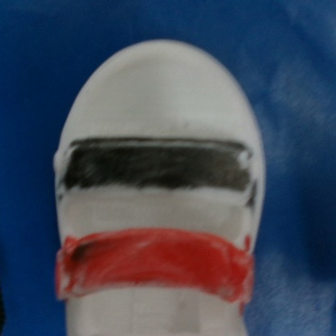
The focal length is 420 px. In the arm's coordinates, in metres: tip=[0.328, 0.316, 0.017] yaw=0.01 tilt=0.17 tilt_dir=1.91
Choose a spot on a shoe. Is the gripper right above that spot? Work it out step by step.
Shoe: pixel (158, 214)
Where the gripper would land: (185, 279)
Offset right in the image ≈ -0.008 m
Offset up in the image ≈ 0.022 m
Image right, in the arm's axes = (cos(yaw), sin(yaw)) = (cos(0.01), sin(0.01)) = (1.000, 0.010)
Image up, in the arm's axes = (-sin(yaw), cos(yaw)) = (-0.010, 1.000)
Move = offset right · image right + offset up · image up = -0.008 · (1.000, 0.010) + 0.022 · (-0.010, 1.000) = (-0.008, 0.022) m
New position = tip + move = (0.328, 0.316) + (-0.008, 0.022) = (0.320, 0.338) m
Distance to move = √((-0.008)² + 0.022²) = 0.023 m
Lined up (within 0.02 m)? 0.023 ≥ 0.02, so no
